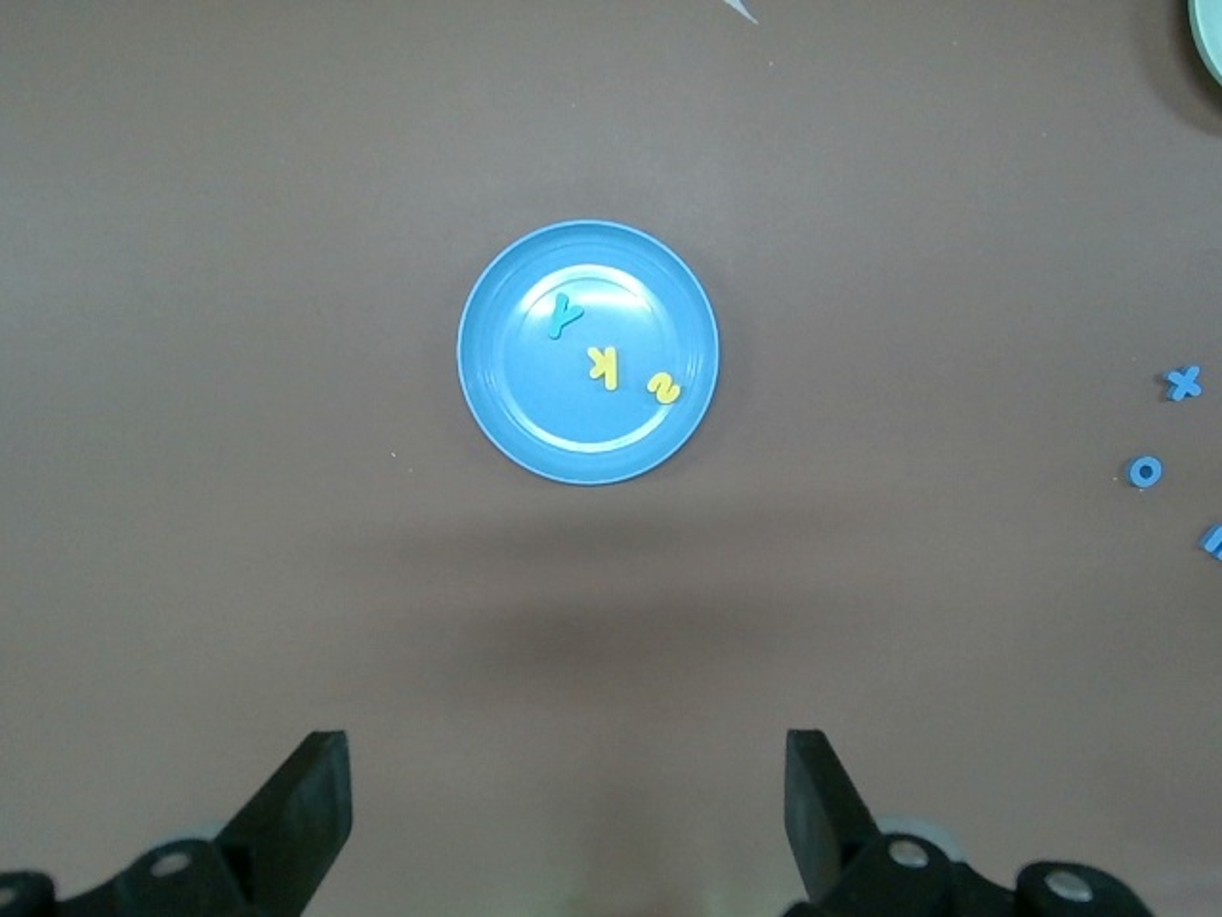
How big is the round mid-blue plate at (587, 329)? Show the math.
Real size ~ 19.9 cm
Opposite edges: (496, 445), (681, 260)
Size in the image = sqrt((681 - 496)**2 + (445 - 260)**2) = 262 px
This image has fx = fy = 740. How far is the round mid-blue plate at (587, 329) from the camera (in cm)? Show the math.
Depth = focal length * real size / size in the image = 740 * 19.9 / 262 = 56.2 cm
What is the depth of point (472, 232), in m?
0.568
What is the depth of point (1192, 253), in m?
0.570
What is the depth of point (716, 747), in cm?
62.9
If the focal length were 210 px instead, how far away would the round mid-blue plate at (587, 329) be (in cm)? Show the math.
Depth = focal length * real size / size in the image = 210 * 19.9 / 262 = 16.0 cm
